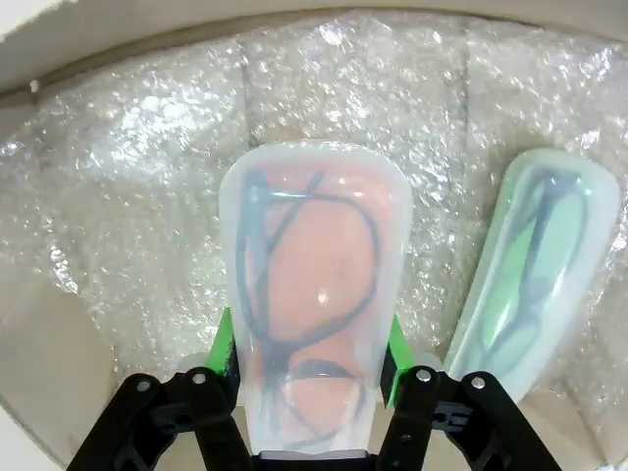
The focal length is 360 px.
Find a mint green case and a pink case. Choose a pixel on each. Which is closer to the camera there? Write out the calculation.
Mint green case: at (534, 265), depth ≈ 14.6 cm
Pink case: at (314, 285), depth ≈ 11.5 cm
Comparison: 11.5 < 14.6
Closer: pink case
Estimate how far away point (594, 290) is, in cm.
17.1
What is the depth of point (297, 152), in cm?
10.7
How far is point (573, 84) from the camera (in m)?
0.119
